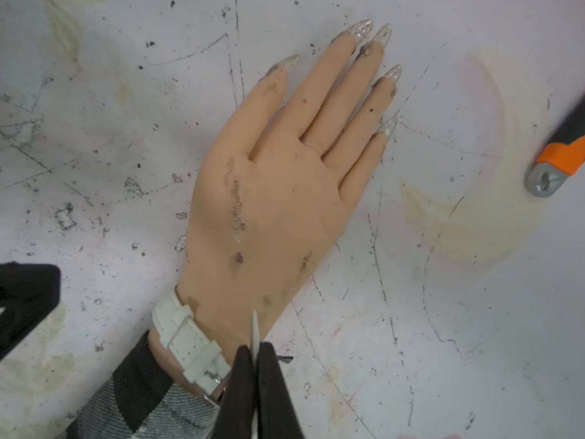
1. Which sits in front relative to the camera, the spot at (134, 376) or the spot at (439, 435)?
The spot at (134, 376)
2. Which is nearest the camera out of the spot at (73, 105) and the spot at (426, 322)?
The spot at (73, 105)
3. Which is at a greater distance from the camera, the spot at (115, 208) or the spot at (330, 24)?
The spot at (330, 24)
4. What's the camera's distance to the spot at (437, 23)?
20.9 cm
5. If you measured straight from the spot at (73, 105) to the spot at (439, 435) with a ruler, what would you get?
33.2 cm
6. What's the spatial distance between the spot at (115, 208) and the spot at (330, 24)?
17.2 cm
